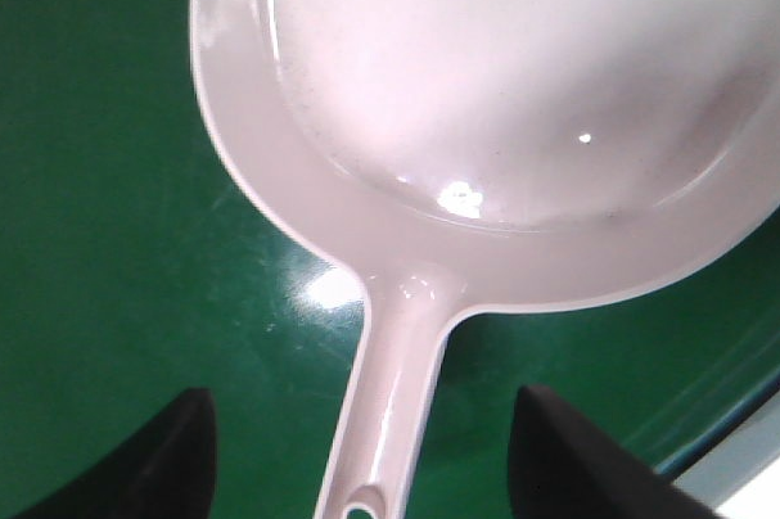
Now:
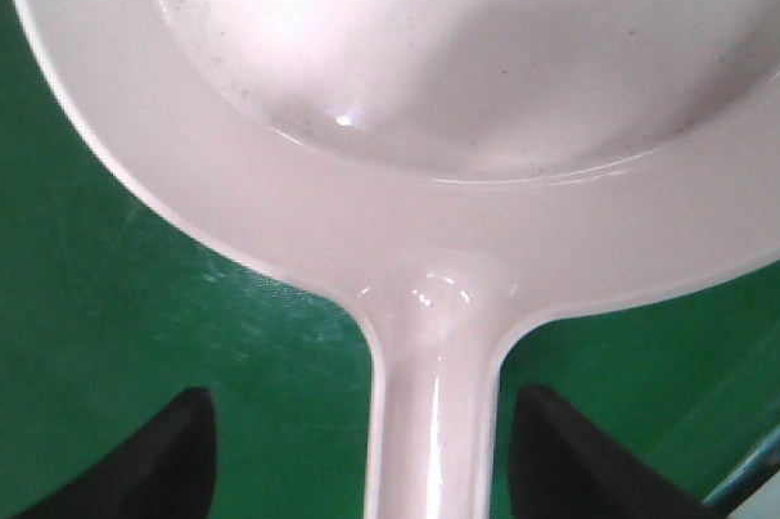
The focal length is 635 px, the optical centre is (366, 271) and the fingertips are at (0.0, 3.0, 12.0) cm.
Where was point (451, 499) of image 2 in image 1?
[397, 437]
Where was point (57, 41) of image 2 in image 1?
[212, 80]
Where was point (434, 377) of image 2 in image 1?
[401, 347]
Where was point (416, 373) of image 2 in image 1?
[390, 342]
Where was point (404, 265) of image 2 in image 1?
[397, 266]
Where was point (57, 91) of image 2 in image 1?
[204, 112]
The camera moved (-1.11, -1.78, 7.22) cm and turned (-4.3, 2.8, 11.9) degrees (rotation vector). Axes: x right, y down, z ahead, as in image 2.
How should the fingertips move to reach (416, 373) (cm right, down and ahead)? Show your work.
In image 1: (390, 342)
Lens distortion: small
Corrected for the turn = (390, 342) rotated by (4.3, -2.8, -11.9) degrees = (368, 291)
Parallax in y = 291 - 373 = -82 px
Pixels from centre = 291 - 271 = 20 px
Depth = (focal length · move down - pixels from centre · move ahead) / parallax = (635 · (-1.78) - 20 · 7.22) / (-82) = (-1130.3 - 144.4) / (-82) = -1274.7 / (-82) = 15.5 cm
Right of the camera = (x - centre x) · depth / focal length = (416 - 366) · 15.5 / 635 = 1.2 cm
Down from the camera = (y - centre y) · depth / focal length = (373 - 271) · 15.5 / 635 = 2.5 cm
From the fingertips = (right, down, depth) - fingertips = (1.2, 2.5, 15.5) - (0.0, 3.0, 12.0) = (1.2, -0.5, 3.5) cm
Would closing now pinch that exact spot? no
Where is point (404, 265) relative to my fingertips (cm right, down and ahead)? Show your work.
In image 1: (397, 266)
Lens distortion: small
Corrected for the turn = (397, 266) rotated by (4.3, -2.8, -11.9) degrees = (360, 215)
Parallax in y = 215 - 265 = -50 px
Pixels from centre = 215 - 271 = -56 px
Depth = (focal length · move down - pixels from centre · move ahead) / parallax = (635 · (-1.78) - (-56) · 7.22) / (-50) = (-1130.3 - (-404.32)) / (-50) = -725.98 / (-50) = 14.5 cm
Right of the camera = (x - centre x) · depth / focal length = (404 - 366) · 14.5 / 635 = 0.9 cm
Down from the camera = (y - centre y) · depth / focal length = (265 - 271) · 14.5 / 635 = -0.1 cm
From the fingertips = (right, down, depth) - fingertips = (0.9, -0.1, 14.5) - (0.0, 3.0, 12.0) = (0.9, -3.1, 2.5) cm
Would closing now pinch that exact spot? no
